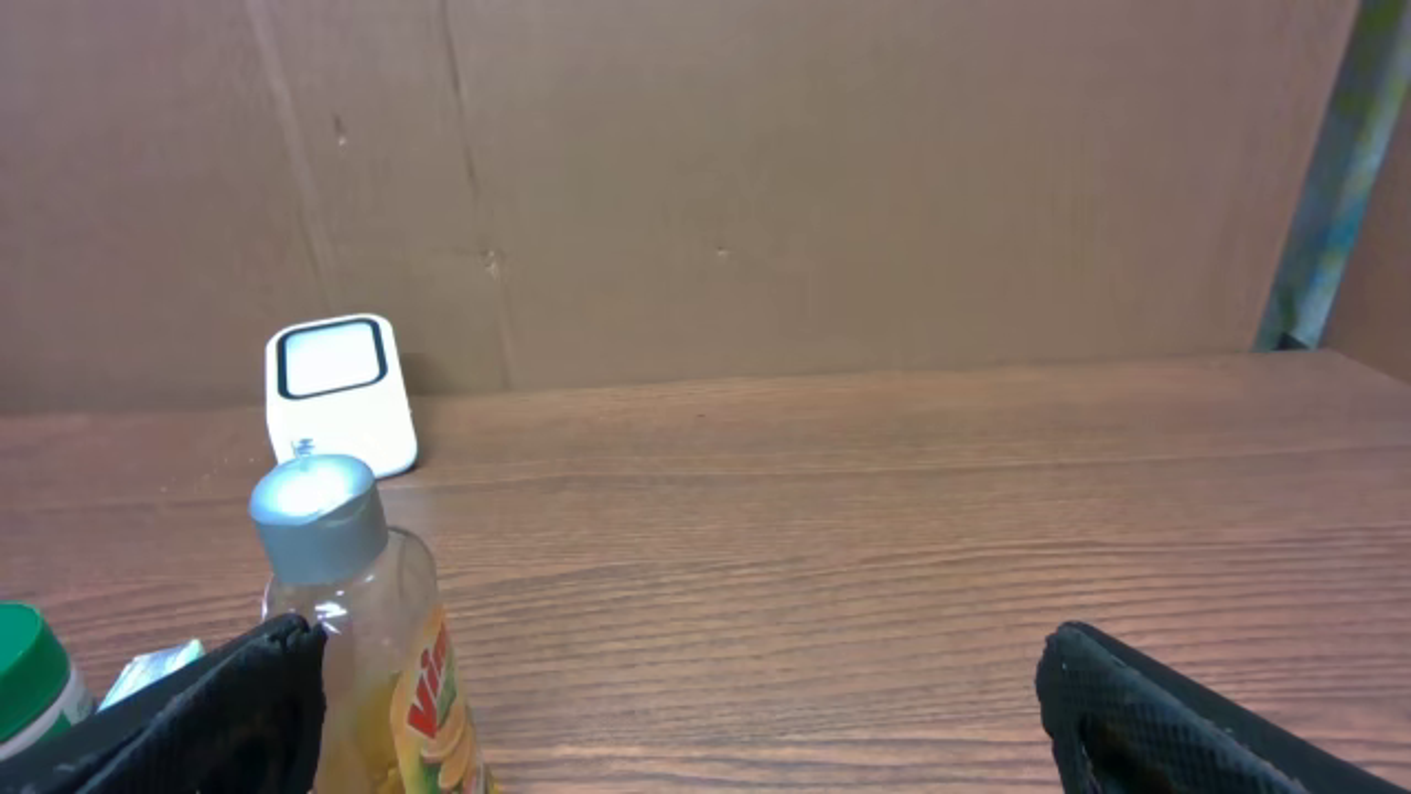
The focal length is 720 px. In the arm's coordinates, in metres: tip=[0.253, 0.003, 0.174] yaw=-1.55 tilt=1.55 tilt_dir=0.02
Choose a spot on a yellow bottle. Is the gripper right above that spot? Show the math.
Yellow bottle: pixel (362, 640)
Going straight down, the gripper lands: below the picture
Gap right in the picture ≈ -0.093 m
Gap up in the picture ≈ 0.070 m
Picture right, in the arm's axes = (cos(yaw), sin(yaw)) = (cos(-1.55), sin(-1.55)) = (0.021, -1.000)
Picture up, in the arm's axes = (-sin(yaw), cos(yaw)) = (1.000, 0.021)
Move = gap right × picture right + gap up × picture up = -0.093 × (0.021, -1.000) + 0.070 × (1.000, 0.021) = (0.068, 0.094) m
New position = tip + move = (0.253, 0.003) + (0.068, 0.094) = (0.321, 0.097) m
Distance to move = √(0.068² + 0.094²) = 0.116 m
Lined up (within 0.02 m)? 0.116 ≥ 0.02, so no
